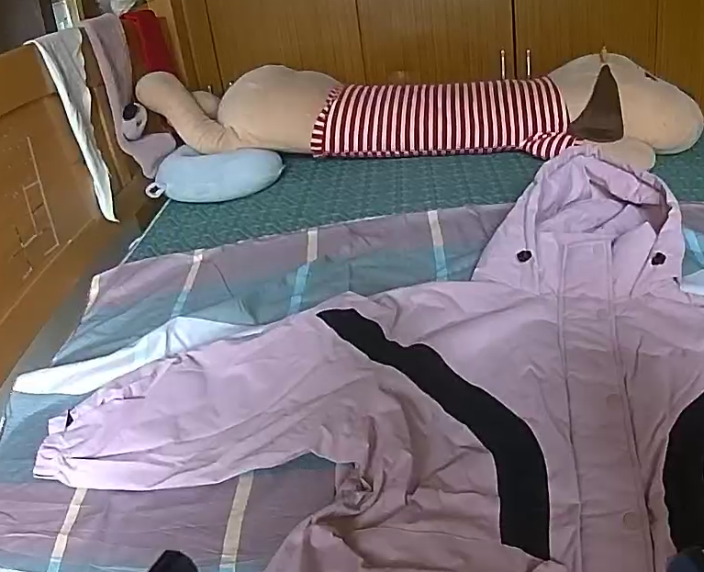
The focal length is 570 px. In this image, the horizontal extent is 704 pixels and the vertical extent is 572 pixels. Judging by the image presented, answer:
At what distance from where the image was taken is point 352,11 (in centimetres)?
132.3

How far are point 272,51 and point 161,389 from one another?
41.59 inches

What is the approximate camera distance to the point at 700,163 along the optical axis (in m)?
1.053

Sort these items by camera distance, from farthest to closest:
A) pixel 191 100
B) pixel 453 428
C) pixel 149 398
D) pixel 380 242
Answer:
pixel 191 100 > pixel 380 242 > pixel 149 398 > pixel 453 428

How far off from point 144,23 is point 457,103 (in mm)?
736

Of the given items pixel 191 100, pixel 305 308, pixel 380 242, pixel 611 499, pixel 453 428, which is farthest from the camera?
pixel 191 100

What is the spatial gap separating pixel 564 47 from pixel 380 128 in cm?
56.6

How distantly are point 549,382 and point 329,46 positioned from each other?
3.706ft

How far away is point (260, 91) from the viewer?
1.178 metres

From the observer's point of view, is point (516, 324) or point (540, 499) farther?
point (516, 324)

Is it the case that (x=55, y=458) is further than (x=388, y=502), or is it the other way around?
(x=55, y=458)

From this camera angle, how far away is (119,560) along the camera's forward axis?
1.563 feet

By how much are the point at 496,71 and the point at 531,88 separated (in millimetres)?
265

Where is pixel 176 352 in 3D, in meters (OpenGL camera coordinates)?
(-0.233, -0.080, -0.721)

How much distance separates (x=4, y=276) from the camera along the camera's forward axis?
76.4 cm

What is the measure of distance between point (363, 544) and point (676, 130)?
107.5cm

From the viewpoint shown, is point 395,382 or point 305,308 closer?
point 395,382

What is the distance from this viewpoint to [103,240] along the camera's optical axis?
3.388 feet

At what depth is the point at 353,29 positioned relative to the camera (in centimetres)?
134.9

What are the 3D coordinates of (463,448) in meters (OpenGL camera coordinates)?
(0.102, -0.150, -0.501)

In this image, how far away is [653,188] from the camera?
29.33 inches

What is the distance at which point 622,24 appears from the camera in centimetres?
123.6

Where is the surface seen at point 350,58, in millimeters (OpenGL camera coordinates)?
(-20, 596, -1392)
